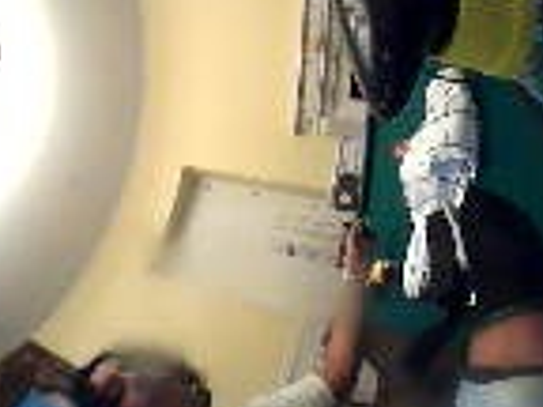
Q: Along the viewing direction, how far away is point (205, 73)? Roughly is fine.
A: Approximately 3.5m.
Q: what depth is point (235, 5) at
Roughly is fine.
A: Approximately 3.2m.
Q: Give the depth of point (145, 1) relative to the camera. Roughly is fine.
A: Approximately 3.4m.
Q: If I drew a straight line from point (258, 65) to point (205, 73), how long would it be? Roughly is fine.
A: Approximately 0.7m.
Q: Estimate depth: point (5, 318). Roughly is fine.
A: Approximately 2.2m.
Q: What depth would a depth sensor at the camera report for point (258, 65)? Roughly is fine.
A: Approximately 3.4m.
